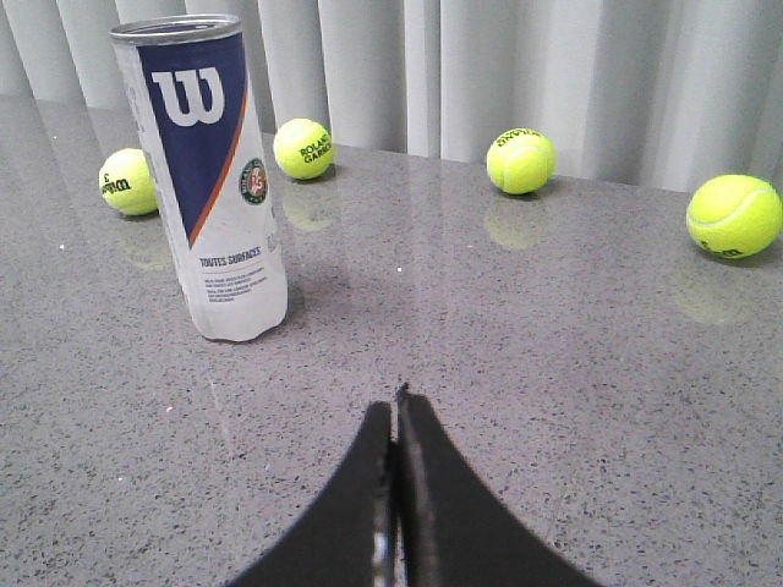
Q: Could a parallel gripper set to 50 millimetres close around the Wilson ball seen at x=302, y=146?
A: no
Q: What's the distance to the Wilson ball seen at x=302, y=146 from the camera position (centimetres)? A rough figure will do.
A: About 67 centimetres from the camera.
